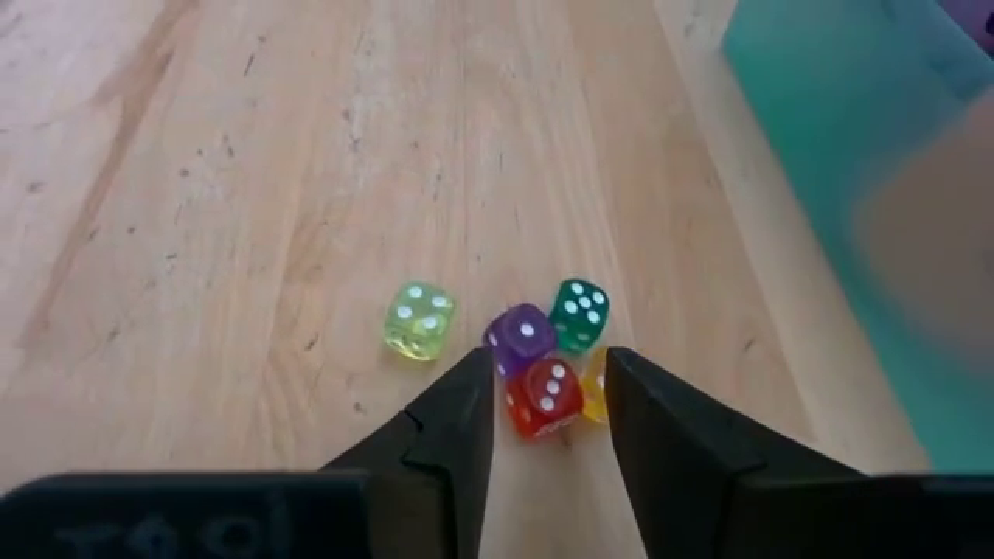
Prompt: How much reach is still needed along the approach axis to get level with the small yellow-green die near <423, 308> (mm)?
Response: That'd be 8 mm.

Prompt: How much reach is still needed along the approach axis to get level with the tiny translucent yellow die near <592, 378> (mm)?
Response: That'd be 12 mm.

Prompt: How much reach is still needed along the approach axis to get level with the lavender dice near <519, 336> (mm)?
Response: That'd be 10 mm.

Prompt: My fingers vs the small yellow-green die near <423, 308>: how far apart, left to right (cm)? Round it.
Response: Approximately 3 cm to the left.

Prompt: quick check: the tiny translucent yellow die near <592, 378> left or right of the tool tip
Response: Right!

